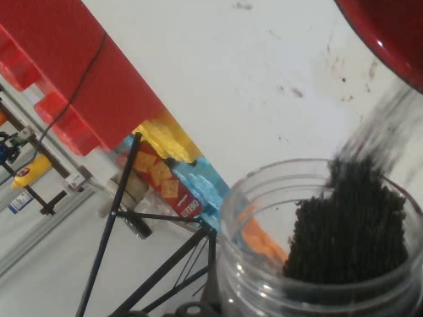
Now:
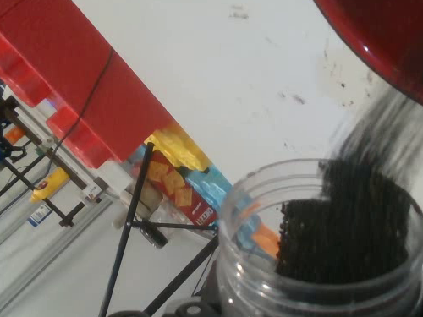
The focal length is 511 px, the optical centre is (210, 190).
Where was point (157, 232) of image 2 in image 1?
[142, 223]
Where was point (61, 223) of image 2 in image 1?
[42, 211]
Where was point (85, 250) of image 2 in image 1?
[65, 239]
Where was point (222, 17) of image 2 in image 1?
[225, 7]
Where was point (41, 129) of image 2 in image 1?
[25, 115]
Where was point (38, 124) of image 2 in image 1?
[22, 110]
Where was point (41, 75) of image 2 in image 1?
[32, 59]
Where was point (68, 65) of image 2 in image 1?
[60, 50]
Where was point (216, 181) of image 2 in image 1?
[204, 173]
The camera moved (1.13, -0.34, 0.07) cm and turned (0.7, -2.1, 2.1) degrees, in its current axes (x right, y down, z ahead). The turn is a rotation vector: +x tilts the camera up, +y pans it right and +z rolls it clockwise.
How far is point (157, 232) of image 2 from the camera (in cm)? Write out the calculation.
In image 1: (142, 223)
Lens distortion: small
Without the rotation = (142, 223) rotated by (-0.7, 2.1, -2.1) degrees = (162, 231)
Parallax in x = 162 − 157 = 5 px, too small to triangulate
Depth ≈ 113.7 cm
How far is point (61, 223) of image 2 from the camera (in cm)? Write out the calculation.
In image 1: (42, 211)
Lens distortion: small
Without the rotation = (42, 211) rotated by (-0.7, 2.1, -2.1) degrees = (63, 223)
Parallax in x = 63 − 61 = 2 px, too small to triangulate
Depth ≈ 213.1 cm
